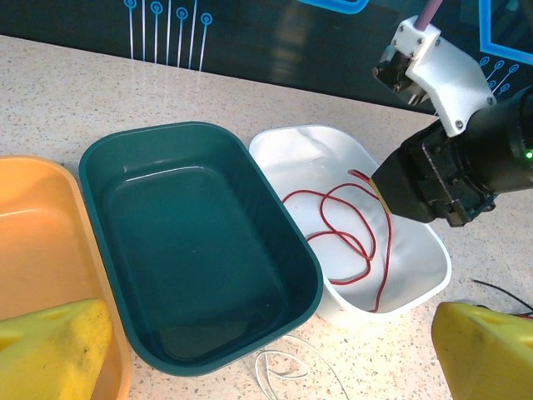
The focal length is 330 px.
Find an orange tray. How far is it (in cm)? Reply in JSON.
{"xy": [33, 250], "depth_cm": 29.3}
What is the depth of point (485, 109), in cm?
19.8
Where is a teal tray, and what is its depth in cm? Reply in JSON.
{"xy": [200, 233], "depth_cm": 34.9}
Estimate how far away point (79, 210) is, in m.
0.262
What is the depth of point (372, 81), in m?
0.616
